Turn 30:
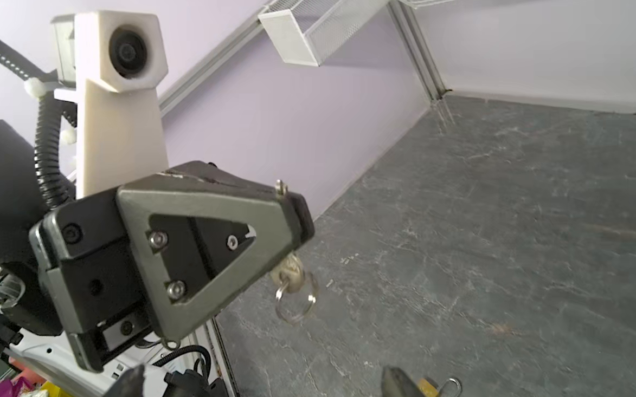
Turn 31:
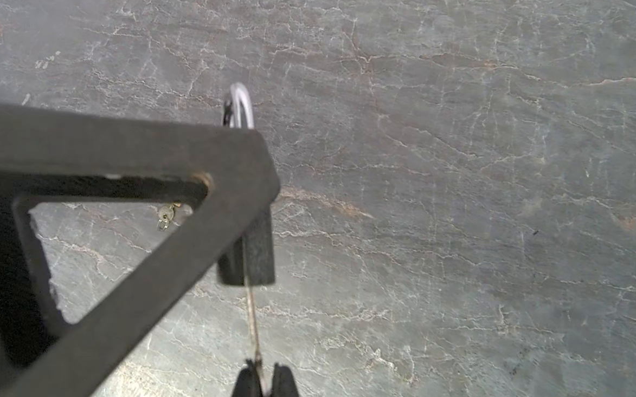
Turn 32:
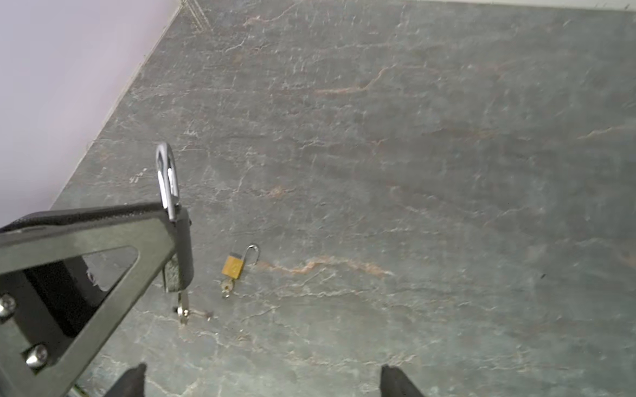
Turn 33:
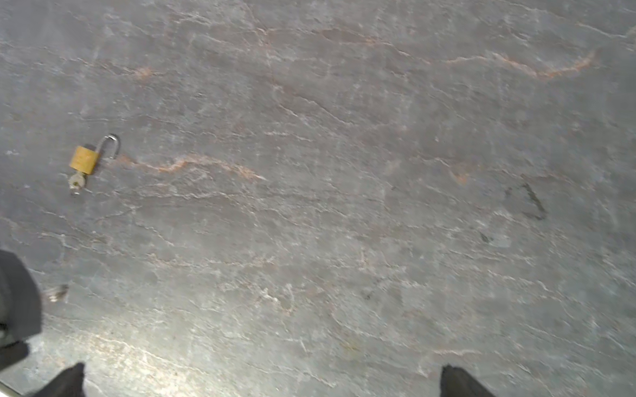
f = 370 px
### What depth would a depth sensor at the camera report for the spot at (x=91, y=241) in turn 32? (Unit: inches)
5.0

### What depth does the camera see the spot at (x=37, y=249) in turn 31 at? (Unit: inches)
3.6

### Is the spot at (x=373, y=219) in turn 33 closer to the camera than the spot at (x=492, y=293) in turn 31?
no

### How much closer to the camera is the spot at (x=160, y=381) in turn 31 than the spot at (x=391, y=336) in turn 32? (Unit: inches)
3.7

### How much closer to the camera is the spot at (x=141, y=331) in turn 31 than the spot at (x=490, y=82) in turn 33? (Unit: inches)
15.7

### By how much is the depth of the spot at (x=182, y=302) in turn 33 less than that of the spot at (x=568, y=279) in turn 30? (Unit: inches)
4.5

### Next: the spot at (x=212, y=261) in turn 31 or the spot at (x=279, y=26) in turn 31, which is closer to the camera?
spot at (x=212, y=261) in turn 31

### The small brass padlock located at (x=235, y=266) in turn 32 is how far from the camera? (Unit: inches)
19.0

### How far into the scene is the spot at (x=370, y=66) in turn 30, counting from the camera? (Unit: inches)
33.5

